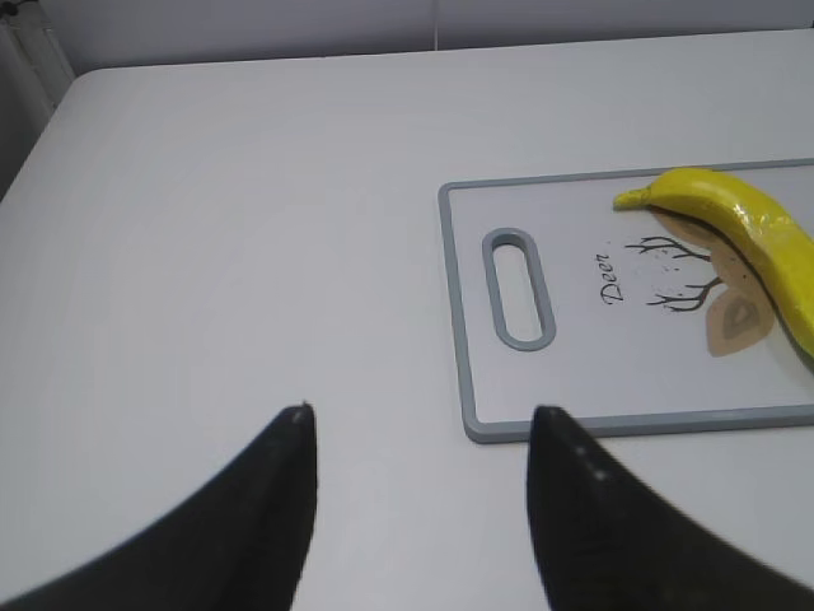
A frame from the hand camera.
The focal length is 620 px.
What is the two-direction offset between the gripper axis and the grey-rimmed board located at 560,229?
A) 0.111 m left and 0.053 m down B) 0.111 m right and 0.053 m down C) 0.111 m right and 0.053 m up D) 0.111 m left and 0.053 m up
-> B
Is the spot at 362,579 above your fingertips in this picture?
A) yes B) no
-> B
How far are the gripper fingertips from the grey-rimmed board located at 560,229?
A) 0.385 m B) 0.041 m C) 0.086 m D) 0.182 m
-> A
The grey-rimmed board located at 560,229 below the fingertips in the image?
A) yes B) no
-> B
